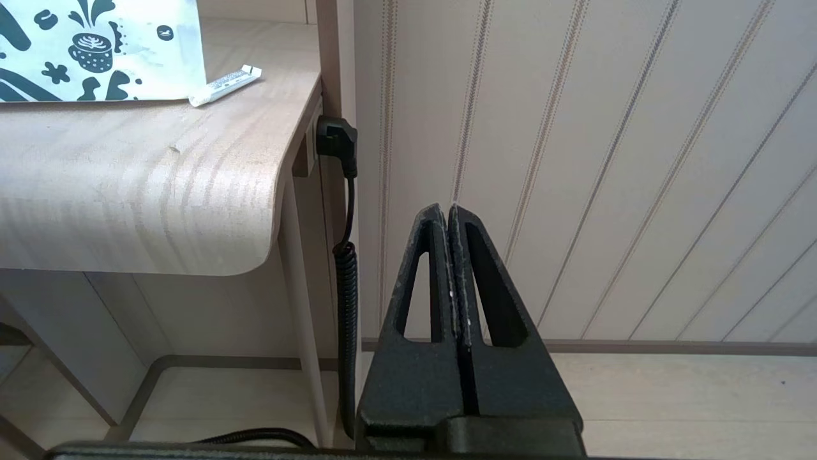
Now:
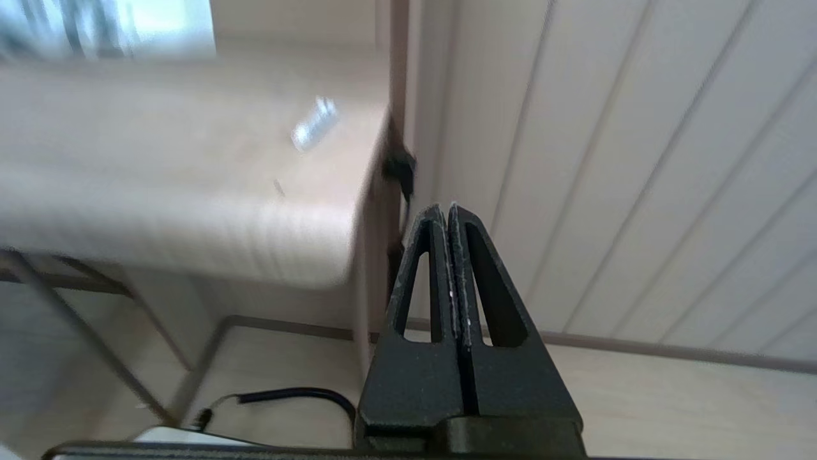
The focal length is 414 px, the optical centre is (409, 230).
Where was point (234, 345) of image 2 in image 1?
[169, 389]
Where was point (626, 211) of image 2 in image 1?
[585, 197]
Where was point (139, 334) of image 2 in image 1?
[49, 389]
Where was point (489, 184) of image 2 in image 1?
[442, 178]
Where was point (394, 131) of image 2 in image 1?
[328, 101]
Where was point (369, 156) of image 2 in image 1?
[295, 117]
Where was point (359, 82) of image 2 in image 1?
[286, 54]
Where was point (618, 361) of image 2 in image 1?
[590, 363]
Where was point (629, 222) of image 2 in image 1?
[589, 209]
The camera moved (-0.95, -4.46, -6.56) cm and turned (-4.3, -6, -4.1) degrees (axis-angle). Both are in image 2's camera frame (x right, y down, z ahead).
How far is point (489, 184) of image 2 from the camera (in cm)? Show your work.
Same point in image 1: (442, 178)
Lens distortion: small
Corrected for the turn = (442, 178) rotated by (4.3, 6, 4.1) degrees = (492, 149)
Parallax in y = 149 - 184 = -35 px
Pixels from centre = 149 - 230 = -81 px
Depth = (focal length * move down - pixels from centre * move ahead) / parallax = (414 * (-4.46) - (-81) * (-6.56)) / (-35) = (-1846.44 - 531.36) / (-35) = -2377.8 / (-35) = 67.9 cm
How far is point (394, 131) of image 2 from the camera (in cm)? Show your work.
Same point in image 1: (328, 101)
Lens distortion: small
Corrected for the turn = (328, 101) rotated by (4.3, 6, 4.1) degrees = (381, 64)
Parallax in y = 64 - 131 = -67 px
Pixels from centre = 64 - 230 = -166 px
Depth = (focal length * move down - pixels from centre * move ahead) / parallax = (414 * (-4.46) - (-166) * (-6.56)) / (-67) = (-1846.44 - 1088.96) / (-67) = -2935.4 / (-67) = 43.8 cm
